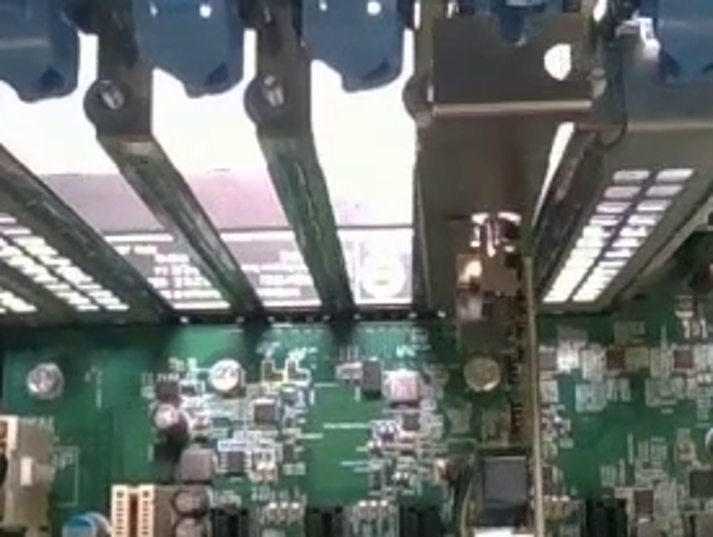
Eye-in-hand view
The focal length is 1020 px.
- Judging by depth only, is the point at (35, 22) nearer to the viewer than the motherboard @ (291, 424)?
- yes
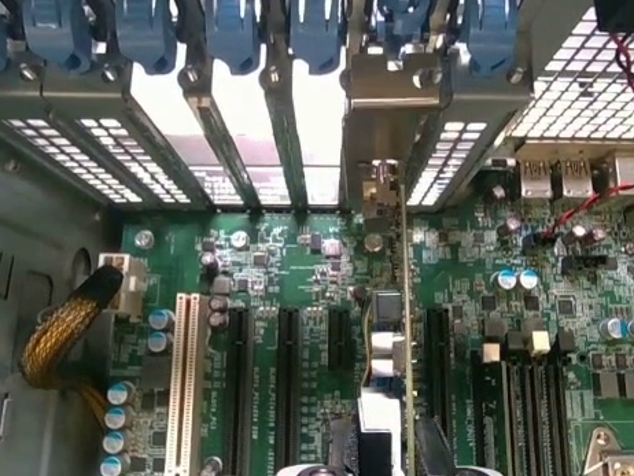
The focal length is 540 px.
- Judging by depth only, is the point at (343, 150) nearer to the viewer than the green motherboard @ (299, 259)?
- yes
